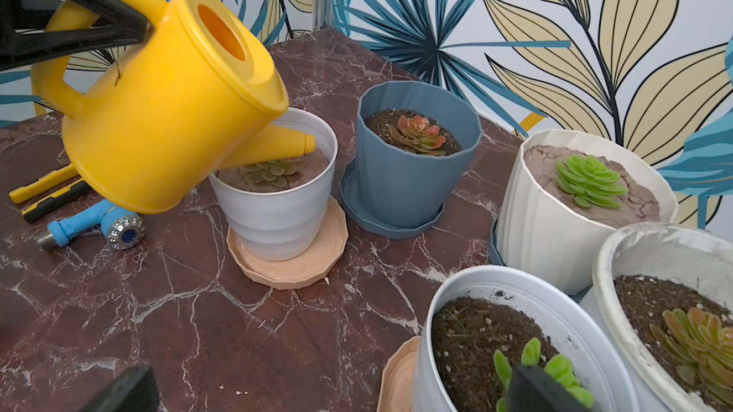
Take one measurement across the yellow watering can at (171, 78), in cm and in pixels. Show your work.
Physical size ≈ 13.7 cm
Edges: (62, 136), (254, 36)
Apparent size = √((254 − 62)² + (136 − 36)²) = 216 px
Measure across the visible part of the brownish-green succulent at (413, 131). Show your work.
Physical size ≈ 5.3 cm
Edges: (397, 122), (439, 146)
Apparent size = √((439 − 397)² + (146 − 122)²) = 48 px
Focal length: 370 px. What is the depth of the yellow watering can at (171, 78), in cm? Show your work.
Distance from the camera = focal length × physical size ÷ apparent size = 370 × 13.7 ÷ 216 = 23.5 cm
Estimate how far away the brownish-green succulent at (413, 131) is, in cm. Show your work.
Distance from the camera = focal length × physical size ÷ apparent size = 370 × 5.3 ÷ 48 = 40.9 cm
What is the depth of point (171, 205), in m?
0.268
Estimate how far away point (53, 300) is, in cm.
36.6
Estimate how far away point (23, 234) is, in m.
0.416
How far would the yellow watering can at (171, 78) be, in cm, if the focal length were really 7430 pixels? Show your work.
Distance from the camera = focal length × physical size ÷ apparent size = 7430 × 13.7 ÷ 216 = 471.3 cm
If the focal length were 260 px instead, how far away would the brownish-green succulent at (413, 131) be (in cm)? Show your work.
Distance from the camera = focal length × physical size ÷ apparent size = 260 × 5.3 ÷ 48 = 28.7 cm
